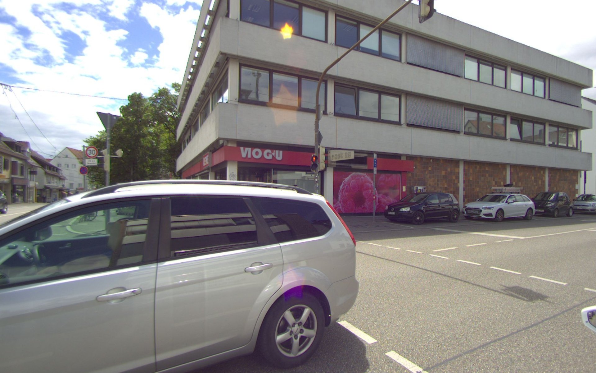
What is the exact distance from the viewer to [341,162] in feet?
53.8

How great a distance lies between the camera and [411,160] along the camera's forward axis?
61.8ft

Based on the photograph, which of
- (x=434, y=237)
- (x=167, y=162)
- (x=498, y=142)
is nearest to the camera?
(x=434, y=237)

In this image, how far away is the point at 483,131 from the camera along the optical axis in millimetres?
22404

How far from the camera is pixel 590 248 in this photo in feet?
25.7

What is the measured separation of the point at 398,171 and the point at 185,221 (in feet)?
57.8

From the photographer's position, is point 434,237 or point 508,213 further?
point 508,213

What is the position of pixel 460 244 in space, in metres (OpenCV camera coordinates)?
(4.28, 1.43, 8.14)

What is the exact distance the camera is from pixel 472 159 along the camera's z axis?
2162 cm

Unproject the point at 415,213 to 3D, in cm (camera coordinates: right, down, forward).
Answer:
(527, 110, 1401)

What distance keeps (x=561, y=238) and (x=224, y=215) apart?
10.9 m

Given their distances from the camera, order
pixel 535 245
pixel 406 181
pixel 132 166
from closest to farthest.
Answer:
pixel 535 245
pixel 406 181
pixel 132 166

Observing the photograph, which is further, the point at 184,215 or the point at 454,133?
the point at 454,133

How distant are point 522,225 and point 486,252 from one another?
819cm

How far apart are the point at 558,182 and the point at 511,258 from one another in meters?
27.0

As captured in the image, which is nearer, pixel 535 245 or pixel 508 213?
pixel 535 245

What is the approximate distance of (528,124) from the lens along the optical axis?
24779 mm

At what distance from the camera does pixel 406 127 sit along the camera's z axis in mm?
18180

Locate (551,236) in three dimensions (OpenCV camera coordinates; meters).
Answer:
(8.02, 1.47, 9.77)

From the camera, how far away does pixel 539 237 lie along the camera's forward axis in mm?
9442

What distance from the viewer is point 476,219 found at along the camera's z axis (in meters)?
15.3

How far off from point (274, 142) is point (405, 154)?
865 cm

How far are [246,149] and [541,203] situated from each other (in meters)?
18.7
